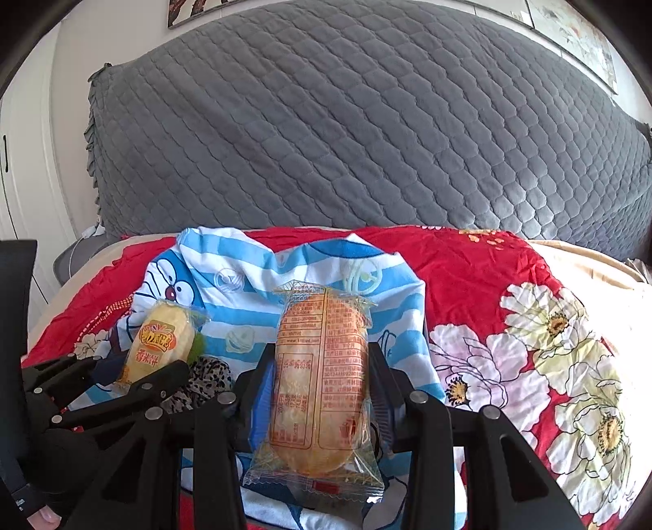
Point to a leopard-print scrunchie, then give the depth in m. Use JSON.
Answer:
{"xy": [204, 379], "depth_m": 0.173}

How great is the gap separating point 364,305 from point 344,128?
16.08 inches

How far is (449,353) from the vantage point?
20.2 centimetres

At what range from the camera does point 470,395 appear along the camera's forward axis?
163 mm

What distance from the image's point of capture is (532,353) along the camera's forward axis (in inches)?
6.80

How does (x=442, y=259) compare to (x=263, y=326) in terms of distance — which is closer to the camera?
(x=263, y=326)

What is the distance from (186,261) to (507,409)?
349 mm

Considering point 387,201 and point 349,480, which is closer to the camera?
point 349,480

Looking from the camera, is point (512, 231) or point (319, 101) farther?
point (512, 231)

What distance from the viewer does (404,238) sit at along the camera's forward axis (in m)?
0.352

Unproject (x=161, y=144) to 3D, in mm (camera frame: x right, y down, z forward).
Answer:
(-382, -331, 428)

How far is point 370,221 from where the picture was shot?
0.475m

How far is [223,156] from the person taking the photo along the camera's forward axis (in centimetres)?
44.3

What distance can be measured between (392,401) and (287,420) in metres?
0.041

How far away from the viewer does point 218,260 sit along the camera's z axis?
0.260m

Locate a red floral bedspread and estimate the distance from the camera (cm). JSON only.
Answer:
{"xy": [509, 326], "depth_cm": 20.4}

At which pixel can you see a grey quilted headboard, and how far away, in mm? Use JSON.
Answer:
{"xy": [367, 122], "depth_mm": 387}

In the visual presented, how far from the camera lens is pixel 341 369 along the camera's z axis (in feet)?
0.310

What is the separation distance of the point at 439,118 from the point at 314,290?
45.7 cm

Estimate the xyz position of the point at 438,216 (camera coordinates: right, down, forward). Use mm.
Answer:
(229, -137, 451)
